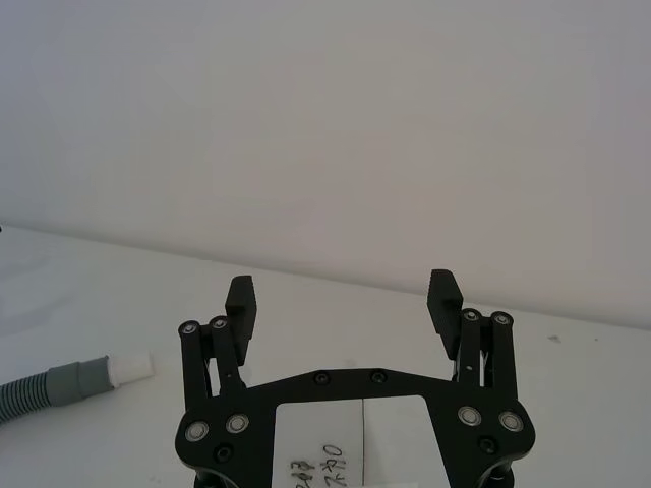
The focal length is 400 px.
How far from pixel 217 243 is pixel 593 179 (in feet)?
1.129

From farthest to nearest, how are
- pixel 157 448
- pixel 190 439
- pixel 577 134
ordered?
1. pixel 577 134
2. pixel 157 448
3. pixel 190 439

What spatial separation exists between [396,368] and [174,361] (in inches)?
6.48

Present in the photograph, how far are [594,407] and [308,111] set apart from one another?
30.6cm

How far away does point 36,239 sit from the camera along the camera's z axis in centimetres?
41.5

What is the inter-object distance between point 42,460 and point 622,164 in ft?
1.426

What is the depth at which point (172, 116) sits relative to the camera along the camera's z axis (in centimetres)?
35.6

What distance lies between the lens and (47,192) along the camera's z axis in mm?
429

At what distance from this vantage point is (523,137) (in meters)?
0.302

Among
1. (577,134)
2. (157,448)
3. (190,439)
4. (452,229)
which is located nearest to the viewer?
(190,439)

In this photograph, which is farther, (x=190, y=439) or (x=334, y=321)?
(x=334, y=321)

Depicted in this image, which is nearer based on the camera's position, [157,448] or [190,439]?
[190,439]

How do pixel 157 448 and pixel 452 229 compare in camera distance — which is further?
pixel 452 229

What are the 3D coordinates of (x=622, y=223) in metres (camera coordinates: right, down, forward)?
(0.236, -0.017, 0.317)

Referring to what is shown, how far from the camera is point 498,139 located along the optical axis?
12.07 inches

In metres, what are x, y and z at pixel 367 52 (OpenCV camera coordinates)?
(0.030, -0.141, 0.292)

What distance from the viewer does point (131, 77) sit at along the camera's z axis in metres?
0.344

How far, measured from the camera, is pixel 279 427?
0.102 m

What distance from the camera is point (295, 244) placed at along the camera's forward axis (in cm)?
40.0

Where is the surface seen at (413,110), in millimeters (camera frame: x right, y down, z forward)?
(66, -103, 308)

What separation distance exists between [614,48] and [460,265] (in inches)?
7.75

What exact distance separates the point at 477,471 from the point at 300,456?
42 millimetres

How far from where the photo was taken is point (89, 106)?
1.203 ft
